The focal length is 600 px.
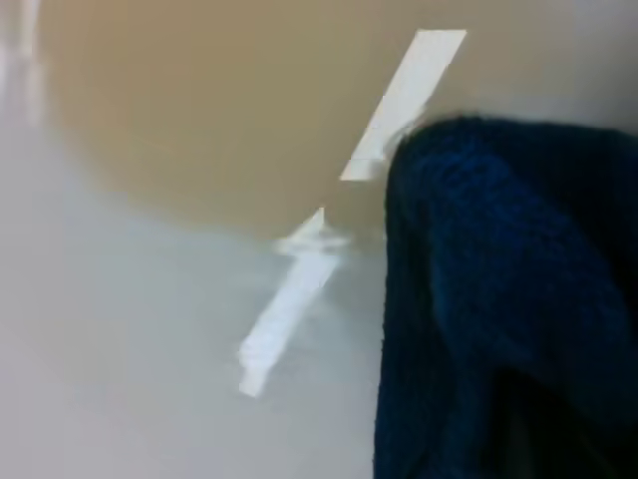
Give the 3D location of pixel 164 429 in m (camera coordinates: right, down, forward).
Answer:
(-0.038, 0.047, 0.156)

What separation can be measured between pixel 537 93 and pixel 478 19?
0.058 ft

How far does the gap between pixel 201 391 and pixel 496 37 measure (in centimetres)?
10.3

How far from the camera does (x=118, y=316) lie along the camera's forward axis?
14.5cm

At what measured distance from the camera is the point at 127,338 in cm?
14.7

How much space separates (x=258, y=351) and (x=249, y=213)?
35mm

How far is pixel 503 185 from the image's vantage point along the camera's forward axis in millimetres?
121

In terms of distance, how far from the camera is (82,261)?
0.461 ft

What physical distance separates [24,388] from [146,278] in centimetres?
4.9

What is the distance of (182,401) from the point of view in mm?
152

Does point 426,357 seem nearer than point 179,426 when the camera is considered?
Yes

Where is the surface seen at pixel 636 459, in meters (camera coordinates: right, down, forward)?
(0.055, 0.037, 0.105)

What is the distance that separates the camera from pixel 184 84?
0.12m

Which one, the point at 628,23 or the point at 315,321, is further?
the point at 315,321

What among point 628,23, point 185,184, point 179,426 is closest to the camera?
point 628,23

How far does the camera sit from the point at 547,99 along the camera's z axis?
114 mm

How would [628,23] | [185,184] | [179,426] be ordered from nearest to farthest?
[628,23] → [185,184] → [179,426]

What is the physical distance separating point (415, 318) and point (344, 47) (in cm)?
5.9

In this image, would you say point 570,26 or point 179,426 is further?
point 179,426

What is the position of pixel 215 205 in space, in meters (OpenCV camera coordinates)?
(-0.021, -0.009, 0.130)

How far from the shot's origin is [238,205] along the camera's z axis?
13.0 cm

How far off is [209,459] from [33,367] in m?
0.05

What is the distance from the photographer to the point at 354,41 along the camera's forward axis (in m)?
0.11
